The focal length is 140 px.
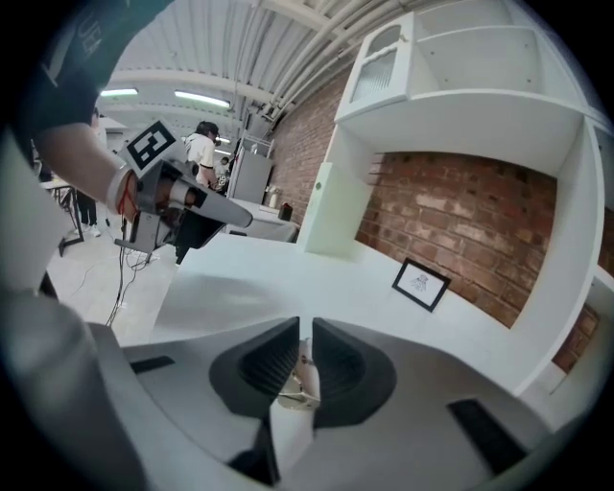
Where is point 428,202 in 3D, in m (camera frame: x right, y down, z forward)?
(0.448, -0.159, 0.439)

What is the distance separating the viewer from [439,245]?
39.9cm

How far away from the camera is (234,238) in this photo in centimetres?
44.5

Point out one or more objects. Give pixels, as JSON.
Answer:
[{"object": "metal clip", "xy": [305, 379]}]

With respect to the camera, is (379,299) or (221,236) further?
(221,236)

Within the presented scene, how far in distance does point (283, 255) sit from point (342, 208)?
28.1 centimetres

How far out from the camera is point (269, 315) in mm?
204

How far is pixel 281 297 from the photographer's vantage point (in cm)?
25.3

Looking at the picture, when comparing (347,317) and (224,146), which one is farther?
(224,146)

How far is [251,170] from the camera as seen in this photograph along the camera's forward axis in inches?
82.28

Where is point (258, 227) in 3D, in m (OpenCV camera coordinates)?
(-0.371, -0.128, 1.022)

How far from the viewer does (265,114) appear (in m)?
2.298

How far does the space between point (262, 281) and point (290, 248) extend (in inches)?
9.35

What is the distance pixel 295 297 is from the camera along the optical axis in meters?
0.264

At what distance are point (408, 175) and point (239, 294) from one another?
0.720 meters

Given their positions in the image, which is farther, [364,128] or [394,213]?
[394,213]

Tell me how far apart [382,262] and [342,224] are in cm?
21.0

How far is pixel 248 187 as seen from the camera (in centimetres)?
216.9
